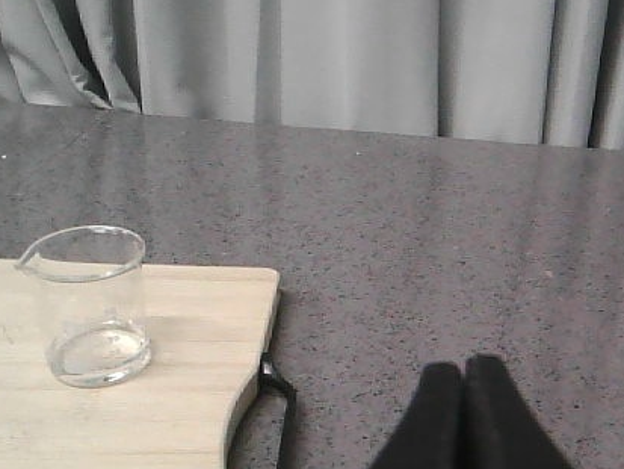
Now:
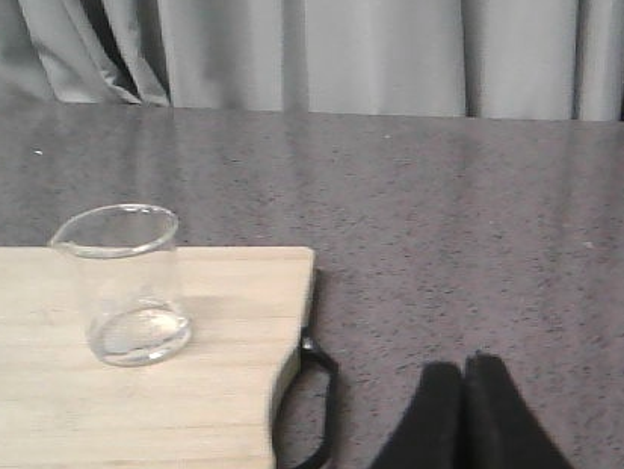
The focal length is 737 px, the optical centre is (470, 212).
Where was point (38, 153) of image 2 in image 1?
[3, 157]
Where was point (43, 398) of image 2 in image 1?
[0, 419]
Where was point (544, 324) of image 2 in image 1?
[500, 355]
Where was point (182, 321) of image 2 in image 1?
[142, 342]
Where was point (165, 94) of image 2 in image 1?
[136, 101]
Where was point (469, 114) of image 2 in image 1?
[440, 133]
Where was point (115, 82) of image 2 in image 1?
[86, 87]
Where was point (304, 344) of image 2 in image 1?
[263, 369]
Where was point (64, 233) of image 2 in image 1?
[30, 254]
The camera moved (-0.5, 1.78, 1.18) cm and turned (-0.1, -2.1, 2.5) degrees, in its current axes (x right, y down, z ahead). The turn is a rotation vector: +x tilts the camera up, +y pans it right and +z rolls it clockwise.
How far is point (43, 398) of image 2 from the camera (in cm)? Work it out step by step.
Match in image 1: (0, 419)
Lens distortion: small
Without the rotation = (0, 419) rotated by (0.1, 2.1, -2.5) degrees = (46, 432)
Disparity in y = 432 - 398 = 34 px
Pixels from centre = 432 - 212 = 220 px
Depth = (focal length * move down - pixels from centre * move ahead) / disparity = (737 * 1.78 - 220 * 1.18) / 34 = (1311.86 - 259.6) / 34 = 1052.26 / 34 = 30.9 cm
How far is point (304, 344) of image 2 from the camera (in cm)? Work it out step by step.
Match in image 1: (263, 369)
Lens distortion: small
Without the rotation = (263, 369) rotated by (0.1, 2.1, -2.5) degrees = (299, 374)
Disparity in y = 374 - 344 = 30 px
Pixels from centre = 374 - 212 = 162 px
Depth = (focal length * move down - pixels from centre * move ahead) / disparity = (737 * 1.78 - 162 * 1.18) / 30 = (1311.86 - 191.16) / 30 = 1120.7 / 30 = 37.4 cm
